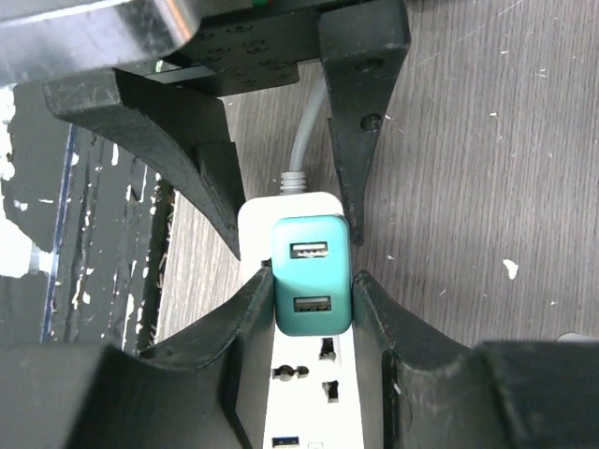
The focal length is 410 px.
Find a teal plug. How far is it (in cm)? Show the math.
Pixel: (310, 240)
Opposite edges: (309, 216), (313, 335)
Size in pixels = √((313 − 309)² + (335 − 216)²) = 119 px
Actual size ≈ 3.9 cm
Depth = focal length × actual size / size in pixels = 410 × 3.9 / 119 = 13.4 cm
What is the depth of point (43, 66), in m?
0.057
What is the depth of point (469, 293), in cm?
21.3
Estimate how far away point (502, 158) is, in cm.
21.5
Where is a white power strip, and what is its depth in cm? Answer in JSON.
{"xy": [313, 421], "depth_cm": 17.8}
